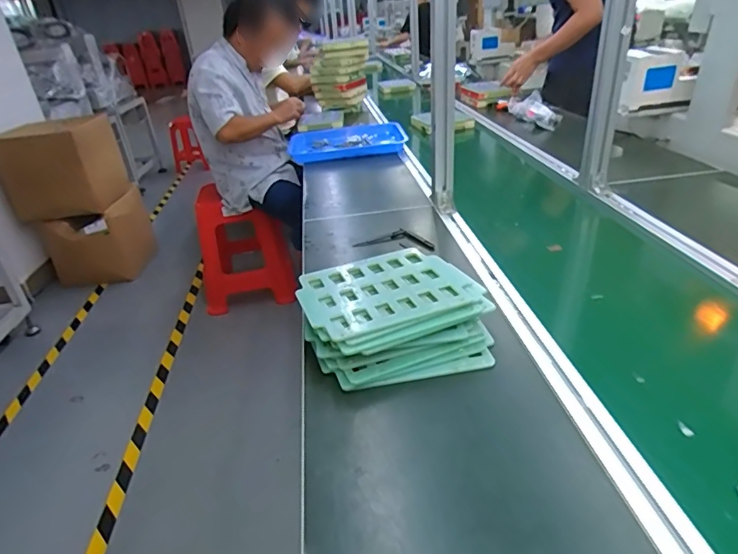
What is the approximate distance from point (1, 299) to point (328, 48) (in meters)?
1.857

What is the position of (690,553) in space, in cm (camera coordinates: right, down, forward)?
(26.2, 22.6, 40.4)

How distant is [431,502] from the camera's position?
1.500 ft

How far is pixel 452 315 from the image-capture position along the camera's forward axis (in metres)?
0.634

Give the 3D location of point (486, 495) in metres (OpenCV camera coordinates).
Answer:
(0.110, 0.207, 0.458)

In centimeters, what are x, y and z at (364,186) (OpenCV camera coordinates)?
(-1.6, -28.5, 150.2)

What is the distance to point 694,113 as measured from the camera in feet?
4.299

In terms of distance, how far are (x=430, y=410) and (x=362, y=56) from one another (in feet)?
6.263

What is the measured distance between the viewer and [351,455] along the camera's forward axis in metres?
0.516

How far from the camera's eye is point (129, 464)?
1405mm

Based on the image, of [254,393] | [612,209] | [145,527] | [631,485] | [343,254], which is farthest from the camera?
[254,393]

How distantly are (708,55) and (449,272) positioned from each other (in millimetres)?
1069

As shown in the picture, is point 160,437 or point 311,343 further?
point 160,437

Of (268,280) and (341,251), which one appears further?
(268,280)

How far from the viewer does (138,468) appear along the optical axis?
1381mm

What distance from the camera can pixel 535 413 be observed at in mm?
541

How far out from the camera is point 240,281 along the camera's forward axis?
2.093m

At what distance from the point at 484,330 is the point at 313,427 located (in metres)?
0.262

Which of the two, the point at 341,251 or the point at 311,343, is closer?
the point at 311,343

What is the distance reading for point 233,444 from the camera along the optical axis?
4.771ft

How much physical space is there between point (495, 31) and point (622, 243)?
1577 millimetres

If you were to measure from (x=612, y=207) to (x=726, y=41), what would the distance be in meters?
0.562

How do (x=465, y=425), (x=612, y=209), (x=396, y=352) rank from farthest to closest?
(x=612, y=209) > (x=396, y=352) > (x=465, y=425)
